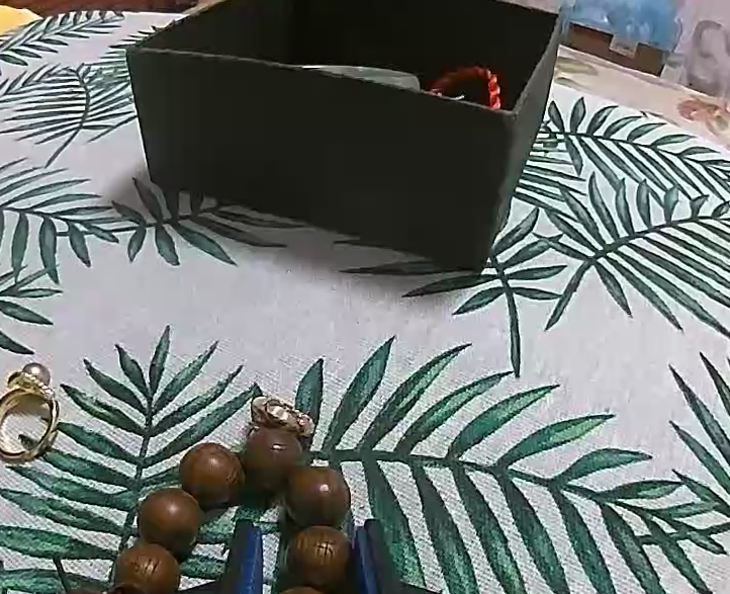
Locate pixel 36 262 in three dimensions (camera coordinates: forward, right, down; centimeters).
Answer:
(19.0, -11.0, -1.5)

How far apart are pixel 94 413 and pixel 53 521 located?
3.2cm

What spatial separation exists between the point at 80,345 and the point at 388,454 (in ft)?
0.301

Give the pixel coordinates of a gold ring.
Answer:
[23, 415]

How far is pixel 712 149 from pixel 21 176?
1.077ft

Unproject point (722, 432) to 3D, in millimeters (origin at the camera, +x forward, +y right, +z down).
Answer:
(155, 103, 35)

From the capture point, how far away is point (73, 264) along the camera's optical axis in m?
0.189

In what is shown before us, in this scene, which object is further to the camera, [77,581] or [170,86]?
[170,86]

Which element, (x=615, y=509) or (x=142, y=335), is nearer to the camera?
(x=615, y=509)

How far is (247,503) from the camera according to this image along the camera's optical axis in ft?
0.432

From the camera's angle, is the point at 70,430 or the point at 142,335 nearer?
the point at 70,430

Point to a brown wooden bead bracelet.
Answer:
(210, 515)

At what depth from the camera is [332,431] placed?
14.8 cm

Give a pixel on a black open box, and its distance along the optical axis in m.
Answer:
(341, 112), 0.174 m

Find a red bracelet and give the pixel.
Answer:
(459, 78)

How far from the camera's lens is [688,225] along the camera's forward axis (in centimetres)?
23.1

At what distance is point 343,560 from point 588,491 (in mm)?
64

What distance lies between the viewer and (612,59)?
1.640 meters

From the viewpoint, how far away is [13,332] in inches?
6.52

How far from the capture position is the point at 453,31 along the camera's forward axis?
262 millimetres

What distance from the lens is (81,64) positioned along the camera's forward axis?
330 mm
